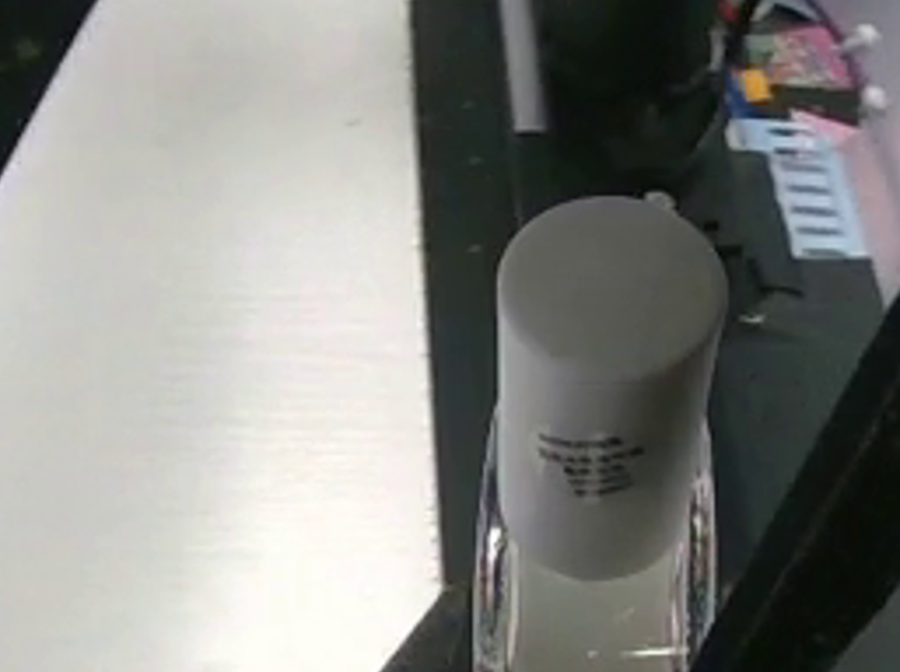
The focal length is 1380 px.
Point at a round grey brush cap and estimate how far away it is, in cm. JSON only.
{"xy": [611, 285], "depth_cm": 9.5}
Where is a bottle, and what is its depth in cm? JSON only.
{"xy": [593, 554], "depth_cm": 10.8}
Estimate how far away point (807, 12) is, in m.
0.59
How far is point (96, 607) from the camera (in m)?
0.40
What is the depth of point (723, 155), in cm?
53.1
